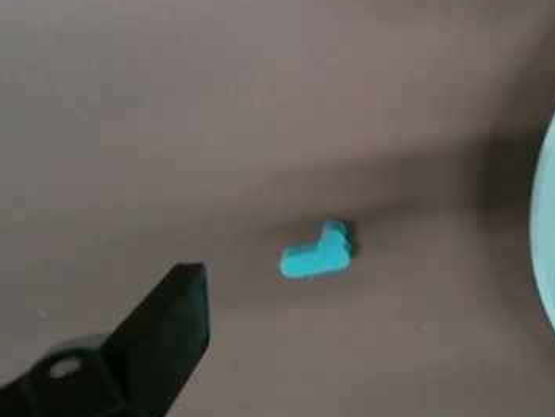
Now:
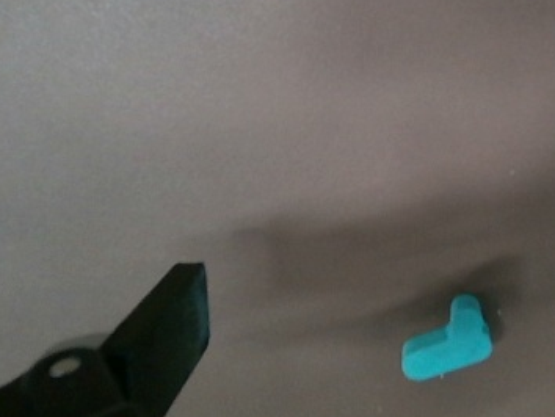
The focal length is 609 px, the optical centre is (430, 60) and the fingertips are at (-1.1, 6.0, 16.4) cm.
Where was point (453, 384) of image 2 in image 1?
[317, 284]
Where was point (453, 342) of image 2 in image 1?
[321, 253]
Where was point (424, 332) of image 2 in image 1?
[301, 243]
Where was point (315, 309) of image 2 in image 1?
[219, 216]
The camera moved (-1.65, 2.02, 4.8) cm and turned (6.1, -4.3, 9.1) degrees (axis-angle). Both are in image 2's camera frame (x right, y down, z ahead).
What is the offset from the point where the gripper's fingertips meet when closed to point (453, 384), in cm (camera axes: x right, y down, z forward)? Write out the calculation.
Match in image 1: (317, 284)
Lens distortion: small
Corrected for the turn = (317, 284) rotated by (-6.1, 4.3, -9.1) degrees = (403, 371)
Parallax in x = 403 − 453 = -50 px
Pixels from centre = 403 − 430 = -27 px
Depth = (focal length × move right − pixels from centre × move ahead) / parallax = (609 × (-1.65) − (-27) × 4.8) / (-50) = (-1004.85 − (-129.6)) / (-50) = -875.25 / (-50) = 17.5 cm
Right of the camera ≈ 0.7 cm
Down from the camera ≈ 9.5 cm
From the fingertips = (right, down, depth) − fingertips = (0.7, 9.5, 17.5) − (-1.1, 6.0, 16.4) = (1.8, 3.5, 1.1) cm
Between the fingers? no
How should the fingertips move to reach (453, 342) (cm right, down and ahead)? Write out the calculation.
Match in image 1: (321, 253)
Lens distortion: small
Corrected for the turn = (321, 253) rotated by (-6.1, 4.3, -9.1) degrees = (402, 337)
Parallax in x = 402 − 453 = -51 px
Pixels from centre = 402 − 430 = -28 px
Depth = (focal length × move right − pixels from centre × move ahead) / parallax = (609 × (-1.65) − (-28) × 4.8) / (-51) = (-1004.85 − (-134.4)) / (-51) = -870.45 / (-51) = 17.1 cm
Right of the camera = (x − centre x) × depth / focal length = (453 − 430) × 17.1 / 609 = 0.6 cm
Down from the camera = (y − centre y) × depth / focal length = (342 − 60) × 17.1 / 609 = 7.9 cm
From the fingertips = (right, down, depth) − fingertips = (0.6, 7.9, 17.1) − (-1.1, 6.0, 16.4) = (1.7, 1.9, 0.7) cm
Between the fingers? no
